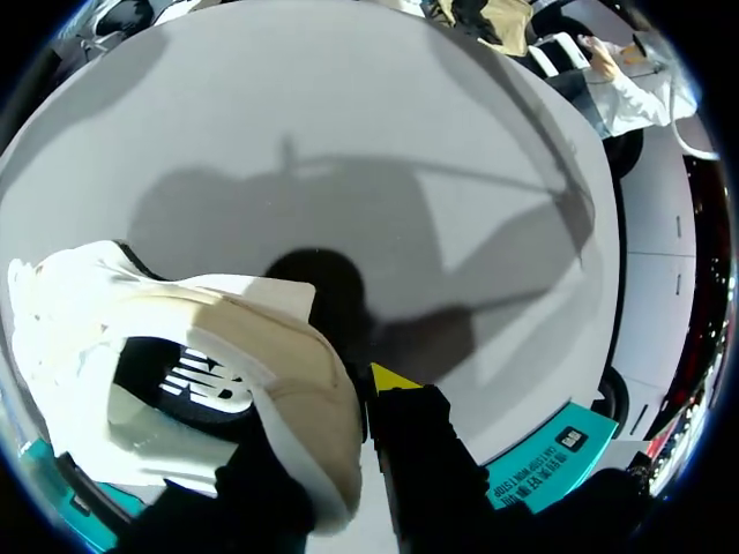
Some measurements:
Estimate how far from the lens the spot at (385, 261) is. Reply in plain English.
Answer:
Roughly 17.6 cm.
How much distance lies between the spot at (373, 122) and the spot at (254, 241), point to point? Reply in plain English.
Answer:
Straight line: 12.8 cm.
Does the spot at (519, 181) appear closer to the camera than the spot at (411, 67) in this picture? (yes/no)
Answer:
No.
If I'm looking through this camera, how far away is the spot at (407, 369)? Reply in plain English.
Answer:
That's 18.7 cm.
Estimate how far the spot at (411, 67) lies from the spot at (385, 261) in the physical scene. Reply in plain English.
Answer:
Close to 19.6 cm.
